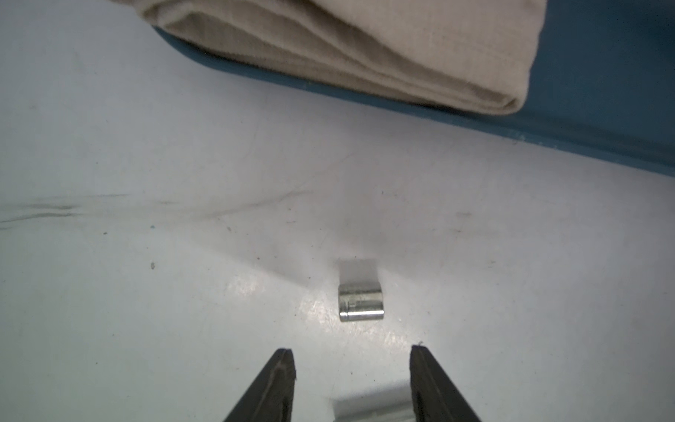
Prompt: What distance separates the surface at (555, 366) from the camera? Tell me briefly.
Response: The camera is separated from the surface at (555, 366) by 130 millimetres.

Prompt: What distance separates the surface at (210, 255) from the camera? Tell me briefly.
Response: The camera is separated from the surface at (210, 255) by 116 millimetres.

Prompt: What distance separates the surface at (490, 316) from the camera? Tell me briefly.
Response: The camera is separated from the surface at (490, 316) by 123 millimetres.

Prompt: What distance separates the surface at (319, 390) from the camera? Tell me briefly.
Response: The camera is separated from the surface at (319, 390) by 133 millimetres.

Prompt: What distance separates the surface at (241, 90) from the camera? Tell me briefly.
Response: The camera is separated from the surface at (241, 90) by 101 millimetres.

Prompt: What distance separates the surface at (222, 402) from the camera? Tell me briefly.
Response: The camera is separated from the surface at (222, 402) by 135 millimetres.

